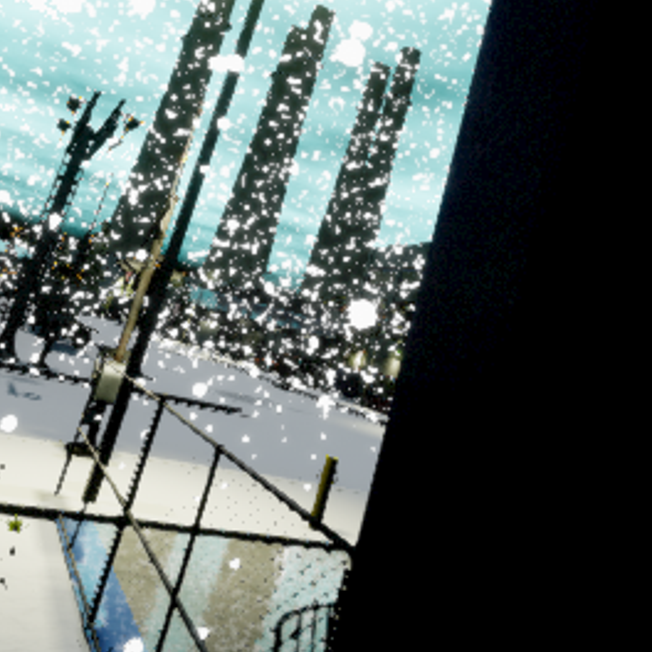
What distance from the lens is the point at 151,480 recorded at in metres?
15.9

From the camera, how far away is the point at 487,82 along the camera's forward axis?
394cm

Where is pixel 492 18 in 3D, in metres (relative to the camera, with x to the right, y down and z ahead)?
(0.91, -1.69, 4.06)

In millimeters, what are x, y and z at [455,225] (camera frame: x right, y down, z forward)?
(656, -500, 3888)

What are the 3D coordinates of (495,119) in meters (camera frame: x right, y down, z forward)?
(0.85, -1.02, 3.77)

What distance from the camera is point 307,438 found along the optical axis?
3191 cm

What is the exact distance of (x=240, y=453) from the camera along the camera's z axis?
24.0m

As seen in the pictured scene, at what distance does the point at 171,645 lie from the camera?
869 centimetres

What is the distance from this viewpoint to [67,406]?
25757 millimetres

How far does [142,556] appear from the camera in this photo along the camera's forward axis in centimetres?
1142

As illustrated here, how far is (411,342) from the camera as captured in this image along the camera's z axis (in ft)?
13.2

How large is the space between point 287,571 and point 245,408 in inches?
1052

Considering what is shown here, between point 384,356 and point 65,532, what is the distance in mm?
47752

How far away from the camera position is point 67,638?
849 cm
